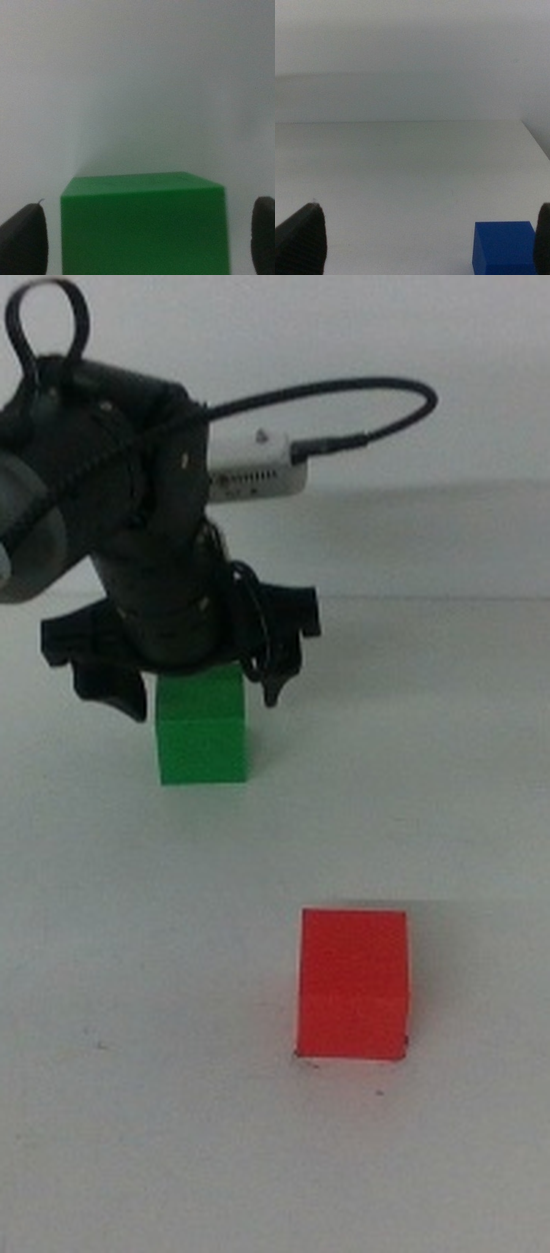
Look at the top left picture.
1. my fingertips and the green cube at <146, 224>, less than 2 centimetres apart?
Yes.
